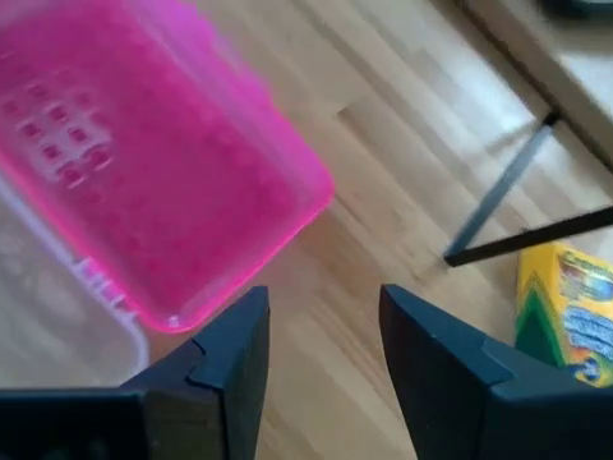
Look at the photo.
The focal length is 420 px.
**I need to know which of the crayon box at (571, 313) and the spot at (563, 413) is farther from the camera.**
The crayon box at (571, 313).

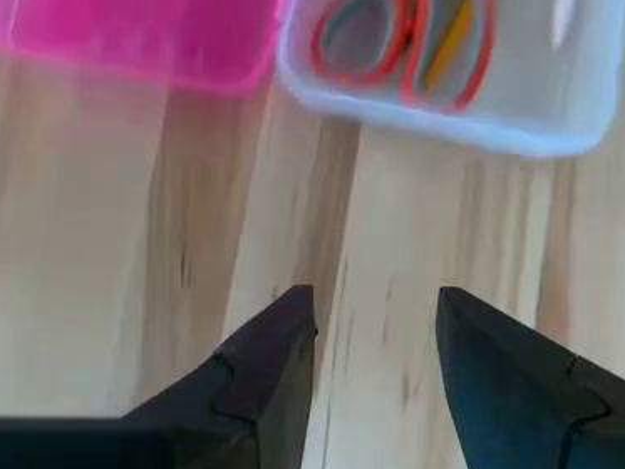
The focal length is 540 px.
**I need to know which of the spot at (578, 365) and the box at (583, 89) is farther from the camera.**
The box at (583, 89).

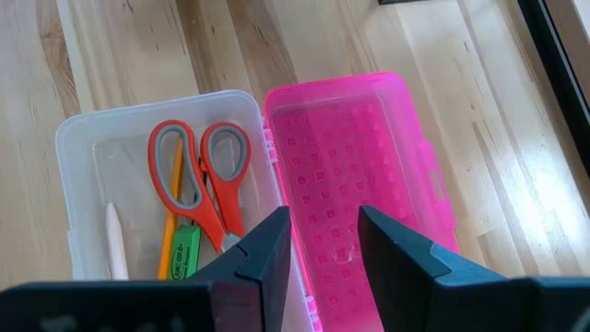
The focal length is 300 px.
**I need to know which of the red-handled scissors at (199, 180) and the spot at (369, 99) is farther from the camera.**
The spot at (369, 99).

